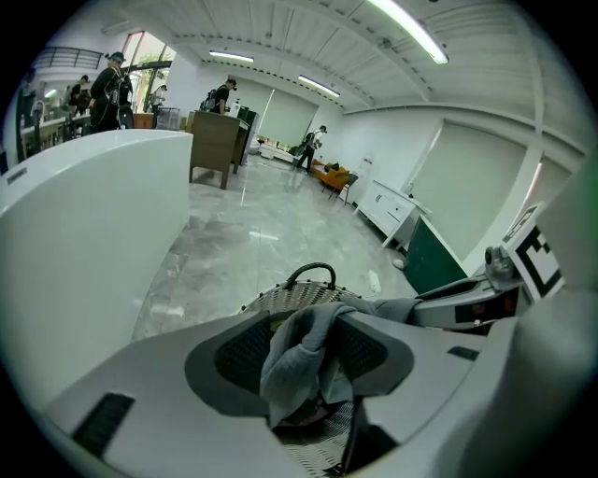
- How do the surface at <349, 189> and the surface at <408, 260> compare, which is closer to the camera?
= surface at <408, 260>
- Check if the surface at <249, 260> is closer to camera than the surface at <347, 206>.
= yes
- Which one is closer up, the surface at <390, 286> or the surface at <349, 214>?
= surface at <390, 286>
